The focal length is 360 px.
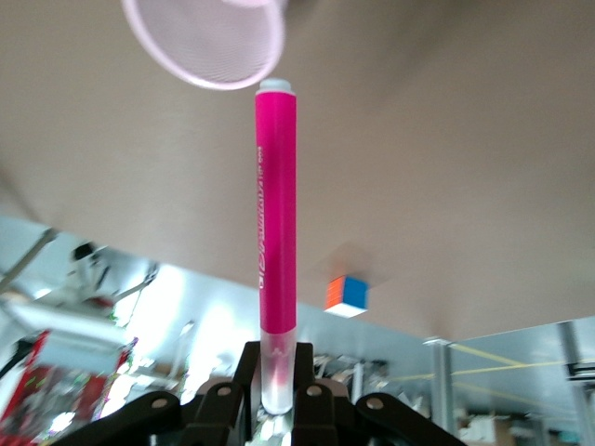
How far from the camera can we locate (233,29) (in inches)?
10.31

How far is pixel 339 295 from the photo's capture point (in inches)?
27.69

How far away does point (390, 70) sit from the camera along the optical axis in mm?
315

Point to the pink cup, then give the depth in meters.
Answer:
(204, 41), 0.251 meters

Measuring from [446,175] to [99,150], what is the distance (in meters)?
0.443

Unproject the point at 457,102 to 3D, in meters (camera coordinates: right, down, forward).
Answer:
(0.147, -0.116, 0.335)

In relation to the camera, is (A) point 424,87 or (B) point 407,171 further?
(B) point 407,171

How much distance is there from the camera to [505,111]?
0.334 meters

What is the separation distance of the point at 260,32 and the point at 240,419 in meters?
0.236

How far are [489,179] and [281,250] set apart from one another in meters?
0.373

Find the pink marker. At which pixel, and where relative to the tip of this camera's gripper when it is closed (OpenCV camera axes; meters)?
(276, 210), offset (0.002, -0.068, -0.040)

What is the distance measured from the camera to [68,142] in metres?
0.469

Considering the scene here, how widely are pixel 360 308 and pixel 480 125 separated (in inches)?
17.08

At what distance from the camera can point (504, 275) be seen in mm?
623

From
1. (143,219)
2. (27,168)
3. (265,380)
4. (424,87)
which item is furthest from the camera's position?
(143,219)

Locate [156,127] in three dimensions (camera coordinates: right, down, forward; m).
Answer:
(-0.169, -0.117, 0.421)

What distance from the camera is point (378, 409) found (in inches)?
4.16

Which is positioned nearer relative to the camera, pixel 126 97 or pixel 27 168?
pixel 126 97

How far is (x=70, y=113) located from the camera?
0.421 meters
